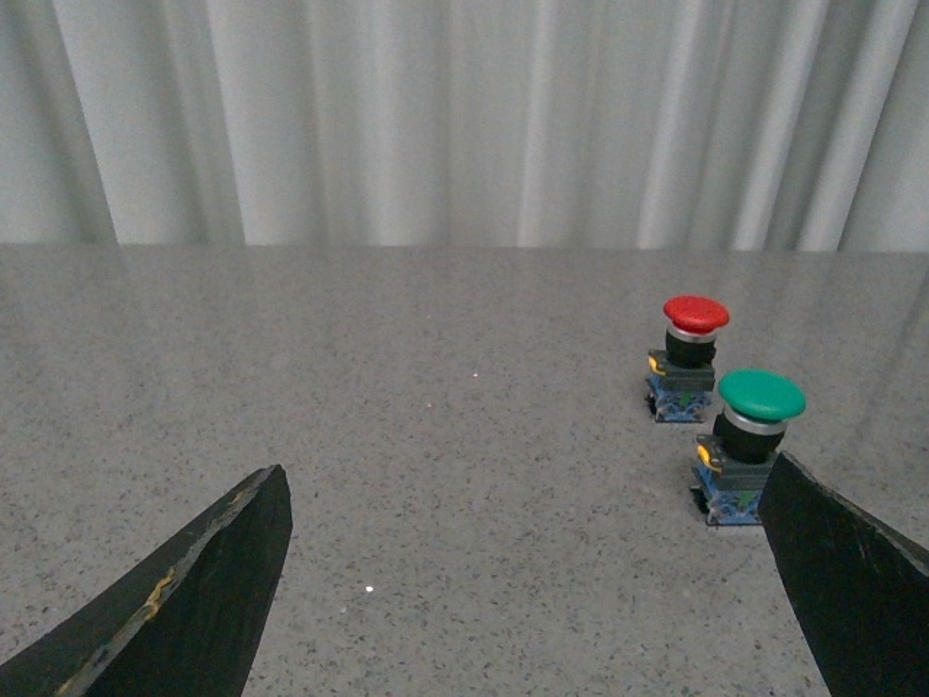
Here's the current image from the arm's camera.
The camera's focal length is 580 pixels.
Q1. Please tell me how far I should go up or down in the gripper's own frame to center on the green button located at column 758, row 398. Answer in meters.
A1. down 0.082

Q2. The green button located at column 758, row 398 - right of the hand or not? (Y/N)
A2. Y

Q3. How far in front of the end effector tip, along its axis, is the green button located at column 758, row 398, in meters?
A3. 0.145

